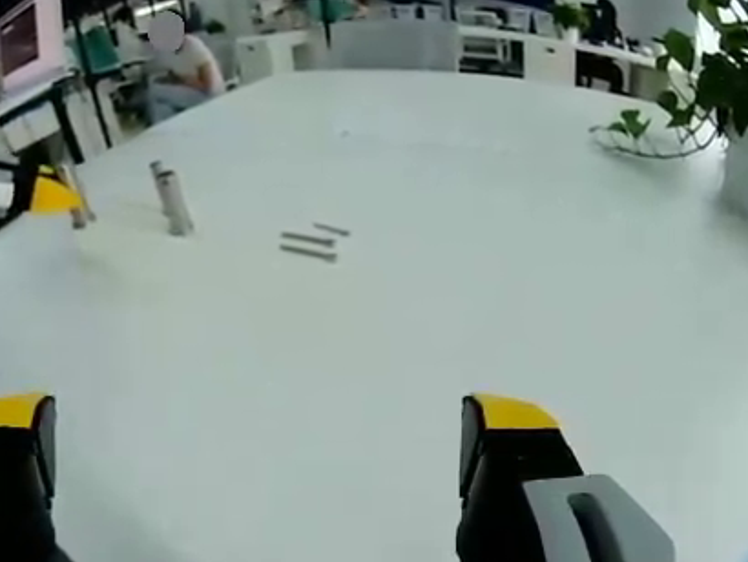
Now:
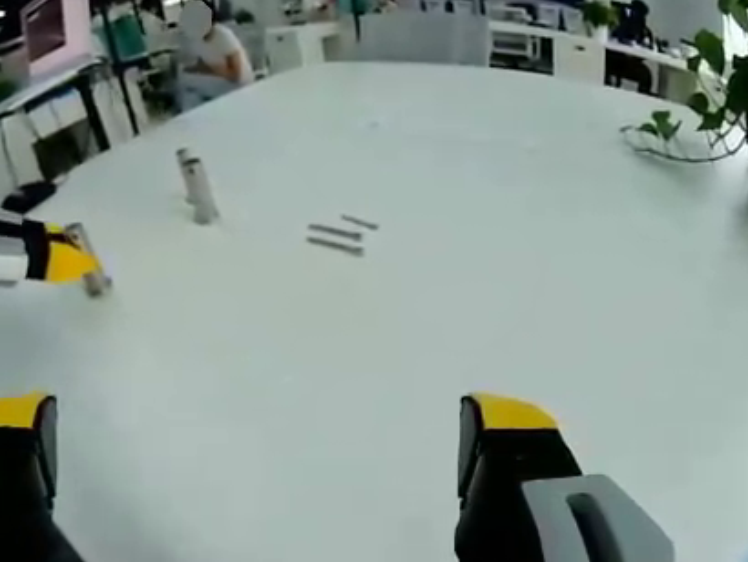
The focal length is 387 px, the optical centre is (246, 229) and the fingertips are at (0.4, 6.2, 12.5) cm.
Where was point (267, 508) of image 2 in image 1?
[255, 507]
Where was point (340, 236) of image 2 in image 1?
[312, 243]
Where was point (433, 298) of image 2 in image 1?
[407, 301]
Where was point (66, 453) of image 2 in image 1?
[65, 455]
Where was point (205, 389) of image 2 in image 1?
[188, 394]
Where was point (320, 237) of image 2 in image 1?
[292, 245]
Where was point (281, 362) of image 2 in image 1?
[261, 366]
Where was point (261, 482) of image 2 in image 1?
[248, 483]
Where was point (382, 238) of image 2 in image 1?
[355, 243]
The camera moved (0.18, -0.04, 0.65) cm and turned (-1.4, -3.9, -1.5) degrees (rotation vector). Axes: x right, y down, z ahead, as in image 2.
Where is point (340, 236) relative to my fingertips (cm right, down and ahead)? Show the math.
In image 1: (312, 243)
Lens distortion: small
Corrected for the turn = (312, 243) rotated by (1.4, 3.9, 1.5) degrees = (339, 236)
Disparity in x = 339 - 340 = -1 px, too small to triangulate
Depth: about 32.2 cm
Right of the camera = (x - centre x) * depth / focal length = (340 - 246) * 32.2 / 387 = 7.8 cm
Down from the camera = (y - centre y) * depth / focal length = (236 - 229) * 32.2 / 387 = 0.6 cm
Offset = (right, down, depth) - fingertips = (7.8, 0.6, 32.2) - (0.4, 6.2, 12.5) = (7.4, -5.6, 19.7) cm
Would closing now pinch that exact spot? no
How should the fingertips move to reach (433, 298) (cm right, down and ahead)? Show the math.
In image 1: (407, 301)
Lens distortion: too large to triangulate
Depth: about 23.7 cm
Right of the camera: about 12.6 cm
Down from the camera: about 4.7 cm
Offset = (right, down, depth) - fingertips = (12.6, 4.7, 23.7) - (0.4, 6.2, 12.5) = (12.2, -1.5, 11.2) cm
Would closing now pinch that exact spot? no
